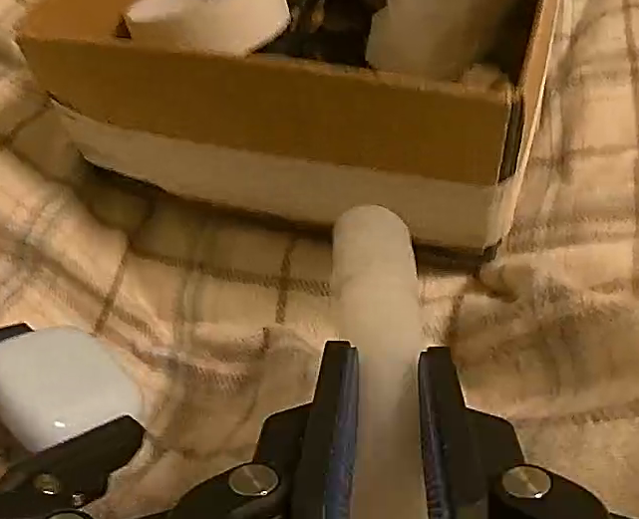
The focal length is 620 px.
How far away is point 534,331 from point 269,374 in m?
0.101

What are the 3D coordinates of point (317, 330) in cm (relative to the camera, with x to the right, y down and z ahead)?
(-0.1, 3.0, 25.9)

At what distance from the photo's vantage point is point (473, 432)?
88 mm

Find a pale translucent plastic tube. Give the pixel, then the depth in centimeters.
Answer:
(381, 391), 12.1 centimeters

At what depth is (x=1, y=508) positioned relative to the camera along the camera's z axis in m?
0.124

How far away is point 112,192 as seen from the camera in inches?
12.08

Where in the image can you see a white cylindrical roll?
[214,1]

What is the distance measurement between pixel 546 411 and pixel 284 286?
140mm

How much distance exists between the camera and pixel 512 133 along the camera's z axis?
0.187 metres

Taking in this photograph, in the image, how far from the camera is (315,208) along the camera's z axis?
0.832 feet

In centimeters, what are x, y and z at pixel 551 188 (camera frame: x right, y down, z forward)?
(10.9, -3.2, 27.3)

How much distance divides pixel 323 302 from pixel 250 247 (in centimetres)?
4.5

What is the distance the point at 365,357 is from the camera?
0.124m

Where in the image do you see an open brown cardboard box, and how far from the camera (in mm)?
(285, 108), 208 mm

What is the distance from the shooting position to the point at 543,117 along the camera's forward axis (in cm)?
29.6

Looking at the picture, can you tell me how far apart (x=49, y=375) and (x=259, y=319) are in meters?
0.110

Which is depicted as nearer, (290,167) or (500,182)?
(500,182)

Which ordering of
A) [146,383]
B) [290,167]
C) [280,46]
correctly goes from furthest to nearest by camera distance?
[280,46] → [146,383] → [290,167]

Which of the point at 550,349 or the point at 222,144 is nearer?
the point at 550,349

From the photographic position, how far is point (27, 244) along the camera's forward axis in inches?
10.47
